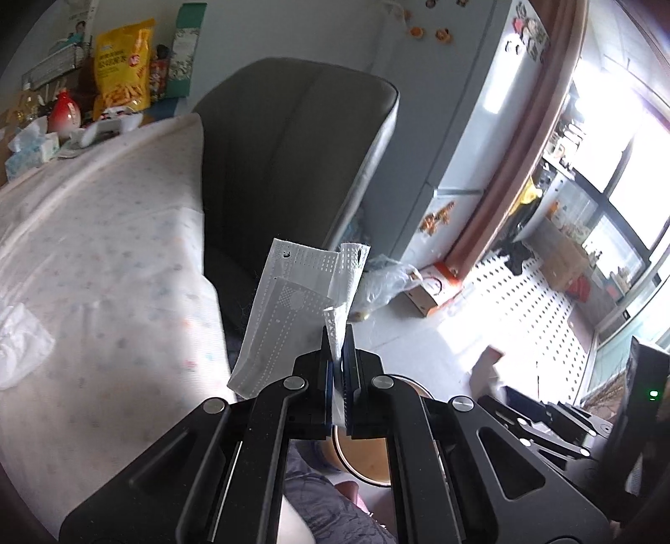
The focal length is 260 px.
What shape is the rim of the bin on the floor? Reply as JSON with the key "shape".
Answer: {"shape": "round"}
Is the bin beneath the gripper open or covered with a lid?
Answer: The bin is open at the top.
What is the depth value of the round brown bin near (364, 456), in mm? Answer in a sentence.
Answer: Relative to the camera, the round brown bin near (364, 456) sits at a depth of 535 mm.
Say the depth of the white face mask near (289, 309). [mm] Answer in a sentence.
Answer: In camera coordinates, the white face mask near (289, 309) has a depth of 126 mm.
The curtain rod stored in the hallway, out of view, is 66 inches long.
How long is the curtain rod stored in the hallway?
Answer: The curtain rod is 66 inches long.
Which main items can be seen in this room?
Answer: In view are a cloth-covered table, a grey chair, a refrigerator, a white face mask, a bin, a yellow snack bag and a black gripper.
